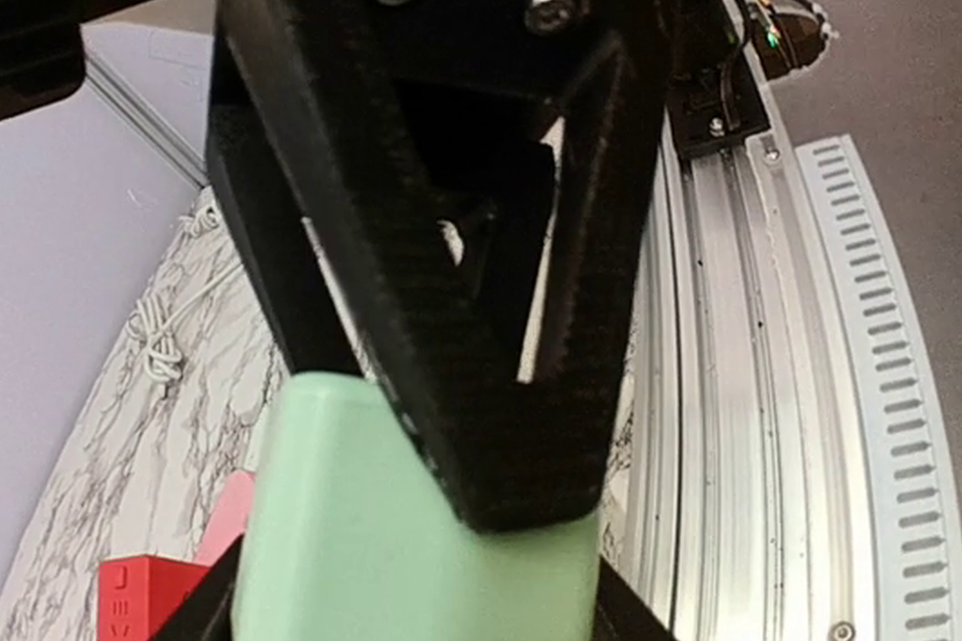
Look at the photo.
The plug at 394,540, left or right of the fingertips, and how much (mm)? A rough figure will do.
2 left
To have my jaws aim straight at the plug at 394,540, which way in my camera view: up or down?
up
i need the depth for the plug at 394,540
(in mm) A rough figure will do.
59
